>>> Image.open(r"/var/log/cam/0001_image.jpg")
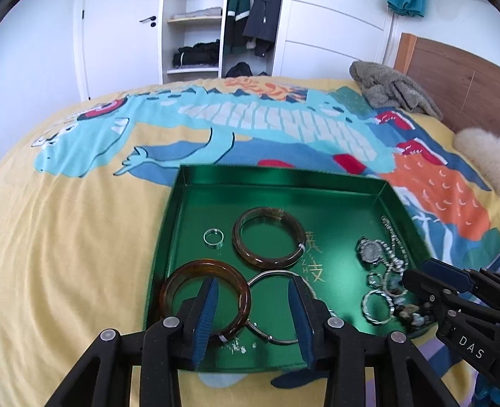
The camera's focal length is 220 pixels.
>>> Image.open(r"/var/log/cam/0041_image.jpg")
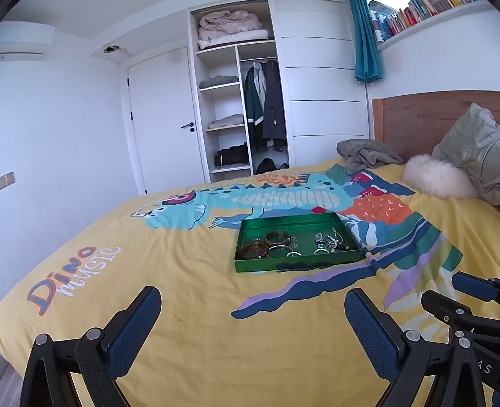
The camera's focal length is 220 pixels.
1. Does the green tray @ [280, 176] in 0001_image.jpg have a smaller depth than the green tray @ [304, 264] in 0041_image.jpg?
Yep.
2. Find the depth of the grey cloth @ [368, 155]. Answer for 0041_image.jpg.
36.2 inches.
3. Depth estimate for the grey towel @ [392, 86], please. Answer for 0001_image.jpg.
20.7 inches.
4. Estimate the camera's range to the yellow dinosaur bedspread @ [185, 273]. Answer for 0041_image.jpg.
19.7 inches.
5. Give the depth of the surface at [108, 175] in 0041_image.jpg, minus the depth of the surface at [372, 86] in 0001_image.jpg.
57.1 inches.
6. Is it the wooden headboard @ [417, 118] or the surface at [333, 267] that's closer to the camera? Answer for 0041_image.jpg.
The surface at [333, 267].
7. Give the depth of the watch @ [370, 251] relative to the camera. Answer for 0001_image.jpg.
8.3 inches.
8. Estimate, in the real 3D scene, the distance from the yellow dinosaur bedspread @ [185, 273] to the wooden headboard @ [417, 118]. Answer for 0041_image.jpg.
52.3 inches.
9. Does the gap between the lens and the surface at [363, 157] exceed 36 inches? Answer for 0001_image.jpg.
Nope.
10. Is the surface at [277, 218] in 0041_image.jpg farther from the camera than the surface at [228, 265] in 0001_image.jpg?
Yep.
